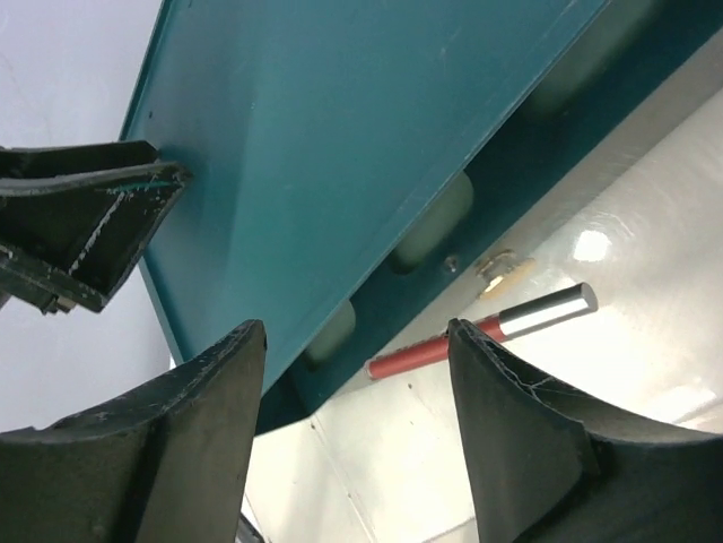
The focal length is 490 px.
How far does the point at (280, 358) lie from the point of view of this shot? 9.3 in
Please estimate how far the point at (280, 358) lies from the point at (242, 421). 4.7 in
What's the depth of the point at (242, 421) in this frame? 4.6 in
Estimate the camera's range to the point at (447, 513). 14.8 in
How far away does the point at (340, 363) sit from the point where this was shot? 12.5 in
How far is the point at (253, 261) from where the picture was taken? 9.8 in
